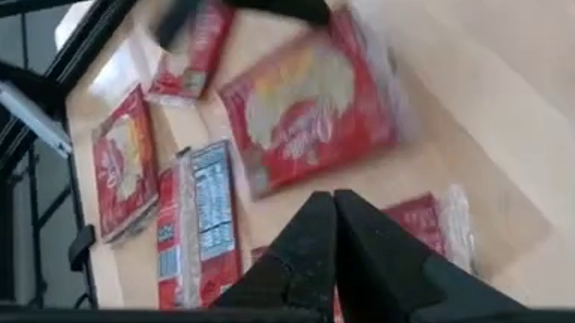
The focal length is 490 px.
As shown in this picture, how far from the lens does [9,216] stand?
9.231ft

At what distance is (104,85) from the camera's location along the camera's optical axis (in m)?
0.67

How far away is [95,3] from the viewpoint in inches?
27.48

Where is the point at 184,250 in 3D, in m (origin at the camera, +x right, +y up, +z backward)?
(-0.094, -0.081, -0.450)

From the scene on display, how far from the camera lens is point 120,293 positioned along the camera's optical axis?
516mm

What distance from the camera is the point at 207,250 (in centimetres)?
43.1

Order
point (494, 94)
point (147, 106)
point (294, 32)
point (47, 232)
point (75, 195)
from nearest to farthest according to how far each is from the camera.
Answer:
point (494, 94) < point (294, 32) < point (147, 106) < point (75, 195) < point (47, 232)

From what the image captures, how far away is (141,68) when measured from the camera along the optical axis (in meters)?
0.61

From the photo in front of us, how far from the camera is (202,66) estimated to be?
50.1 cm

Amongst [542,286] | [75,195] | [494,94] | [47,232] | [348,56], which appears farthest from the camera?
[47,232]

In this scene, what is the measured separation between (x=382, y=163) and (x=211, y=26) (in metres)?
0.26

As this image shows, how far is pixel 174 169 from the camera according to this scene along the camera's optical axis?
494mm

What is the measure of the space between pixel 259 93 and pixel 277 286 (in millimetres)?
352

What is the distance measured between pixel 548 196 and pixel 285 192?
19.7 centimetres

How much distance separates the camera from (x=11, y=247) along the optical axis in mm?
2674

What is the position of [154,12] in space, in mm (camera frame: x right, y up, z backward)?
(-175, 197, -623)

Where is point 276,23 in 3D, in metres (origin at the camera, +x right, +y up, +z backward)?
(-0.011, 0.134, -0.460)

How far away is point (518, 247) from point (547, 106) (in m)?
0.09

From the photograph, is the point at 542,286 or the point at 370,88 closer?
the point at 542,286

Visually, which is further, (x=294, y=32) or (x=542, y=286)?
(x=294, y=32)

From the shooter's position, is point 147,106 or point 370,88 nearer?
point 370,88

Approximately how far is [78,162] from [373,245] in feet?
2.14

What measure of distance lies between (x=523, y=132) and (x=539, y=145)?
13 millimetres
